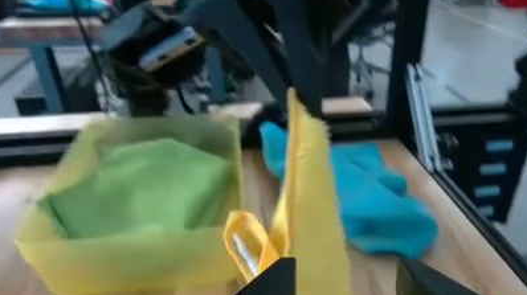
[request] To set a cup down as far from the teal towel seen at (388, 222) as possible, which side of the image should it go on, right or left?
[reply] Left.
[request] If the robot was trying to centre the teal towel seen at (388, 222), did its aim overshoot to the right?
[reply] No.
